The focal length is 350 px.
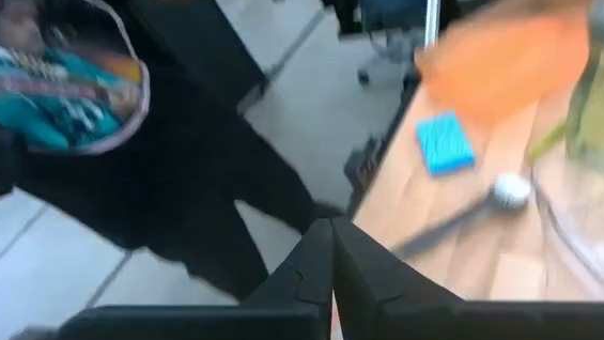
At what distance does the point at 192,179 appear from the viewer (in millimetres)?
778

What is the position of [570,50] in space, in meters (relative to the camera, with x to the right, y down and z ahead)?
(0.419, -0.186, 0.543)

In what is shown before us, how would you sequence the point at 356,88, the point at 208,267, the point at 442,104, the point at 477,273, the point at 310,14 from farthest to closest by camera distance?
the point at 310,14, the point at 356,88, the point at 208,267, the point at 442,104, the point at 477,273

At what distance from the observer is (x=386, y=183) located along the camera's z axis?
21.57 inches

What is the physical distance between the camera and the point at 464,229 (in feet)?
1.456

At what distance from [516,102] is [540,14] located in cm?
21.1

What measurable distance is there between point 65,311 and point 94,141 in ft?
6.860

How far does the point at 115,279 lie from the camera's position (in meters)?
2.092

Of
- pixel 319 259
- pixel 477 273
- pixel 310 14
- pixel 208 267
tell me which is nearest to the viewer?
pixel 319 259

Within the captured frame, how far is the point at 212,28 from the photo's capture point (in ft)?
7.735

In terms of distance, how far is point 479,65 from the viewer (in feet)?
2.020

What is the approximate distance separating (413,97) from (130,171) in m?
0.551

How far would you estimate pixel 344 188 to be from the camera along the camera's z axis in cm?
173.5

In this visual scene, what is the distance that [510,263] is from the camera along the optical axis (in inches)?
15.51

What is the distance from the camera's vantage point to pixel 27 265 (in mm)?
2663

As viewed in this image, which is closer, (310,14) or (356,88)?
(356,88)

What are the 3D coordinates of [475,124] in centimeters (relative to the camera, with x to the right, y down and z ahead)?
(27.1, -7.1, 54.4)

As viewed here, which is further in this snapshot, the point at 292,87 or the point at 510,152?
the point at 292,87

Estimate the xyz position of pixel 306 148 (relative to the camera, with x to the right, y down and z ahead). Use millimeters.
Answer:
(24, -131, 2086)

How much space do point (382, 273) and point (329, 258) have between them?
0.041 ft

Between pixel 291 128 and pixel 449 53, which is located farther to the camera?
pixel 291 128

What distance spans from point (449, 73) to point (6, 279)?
3.460 m

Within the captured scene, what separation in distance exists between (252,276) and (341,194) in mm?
823
